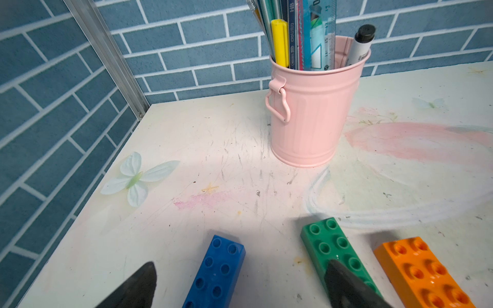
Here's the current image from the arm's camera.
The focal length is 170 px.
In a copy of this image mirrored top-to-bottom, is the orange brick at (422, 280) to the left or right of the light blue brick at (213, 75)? Right
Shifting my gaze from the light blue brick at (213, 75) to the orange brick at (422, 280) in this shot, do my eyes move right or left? Right
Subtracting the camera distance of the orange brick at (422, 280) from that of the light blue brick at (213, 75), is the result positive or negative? Positive
